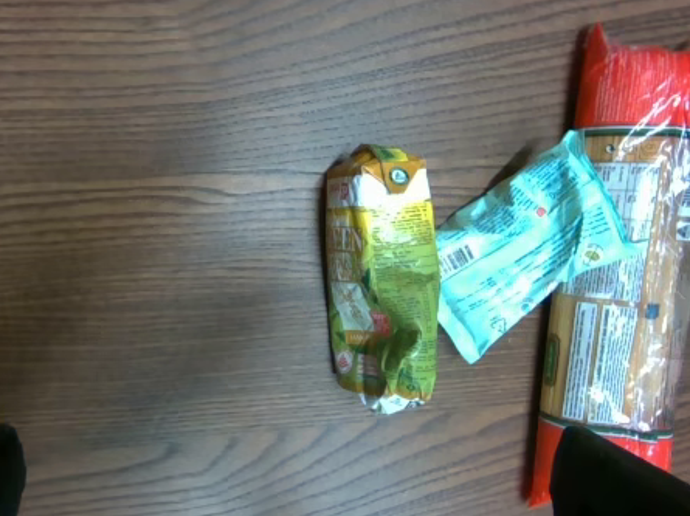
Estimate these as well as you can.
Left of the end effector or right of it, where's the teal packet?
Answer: right
